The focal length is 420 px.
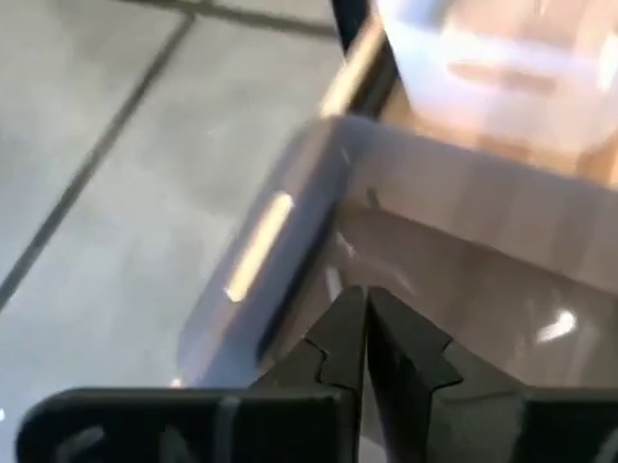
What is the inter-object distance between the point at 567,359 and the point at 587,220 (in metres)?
0.08

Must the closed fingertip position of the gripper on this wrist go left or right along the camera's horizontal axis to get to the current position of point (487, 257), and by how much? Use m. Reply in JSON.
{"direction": "right", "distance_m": 0.082}

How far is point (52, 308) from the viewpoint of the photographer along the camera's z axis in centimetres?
138.8

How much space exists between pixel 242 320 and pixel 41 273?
5.065 ft

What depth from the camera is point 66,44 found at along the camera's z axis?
6.484ft

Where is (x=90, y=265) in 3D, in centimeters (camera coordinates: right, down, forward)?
(-71.7, 11.3, 140.9)

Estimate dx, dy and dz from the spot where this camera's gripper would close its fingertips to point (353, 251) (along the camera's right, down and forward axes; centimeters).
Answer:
(1.0, -0.8, 14.0)

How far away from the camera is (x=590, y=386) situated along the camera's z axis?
0.19 metres

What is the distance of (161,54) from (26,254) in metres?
0.93

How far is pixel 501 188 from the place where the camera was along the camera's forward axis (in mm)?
234

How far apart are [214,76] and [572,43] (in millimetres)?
1512

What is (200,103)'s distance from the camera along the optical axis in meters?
1.56

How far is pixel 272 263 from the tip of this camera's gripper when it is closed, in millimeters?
104

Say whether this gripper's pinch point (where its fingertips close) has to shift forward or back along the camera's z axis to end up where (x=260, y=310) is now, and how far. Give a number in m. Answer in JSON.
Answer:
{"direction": "forward", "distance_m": 0.100}

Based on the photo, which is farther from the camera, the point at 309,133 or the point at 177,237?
the point at 177,237

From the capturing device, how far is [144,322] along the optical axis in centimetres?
126.0

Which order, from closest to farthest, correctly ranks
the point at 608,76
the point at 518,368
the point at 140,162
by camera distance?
1. the point at 608,76
2. the point at 518,368
3. the point at 140,162

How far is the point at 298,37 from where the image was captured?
1542mm

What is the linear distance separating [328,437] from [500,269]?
209 mm

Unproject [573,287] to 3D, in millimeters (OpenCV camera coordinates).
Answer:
(136, 29, 205)

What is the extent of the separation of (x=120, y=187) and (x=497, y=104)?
150.7 cm

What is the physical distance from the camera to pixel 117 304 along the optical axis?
51.81 inches

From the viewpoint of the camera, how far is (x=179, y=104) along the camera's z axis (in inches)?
62.55

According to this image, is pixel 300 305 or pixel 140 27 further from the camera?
pixel 140 27

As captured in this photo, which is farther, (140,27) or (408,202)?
(140,27)

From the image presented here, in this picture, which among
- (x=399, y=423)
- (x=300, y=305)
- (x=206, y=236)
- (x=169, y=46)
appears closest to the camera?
(x=399, y=423)

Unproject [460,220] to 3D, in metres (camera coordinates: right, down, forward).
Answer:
(0.087, -0.006, 0.235)
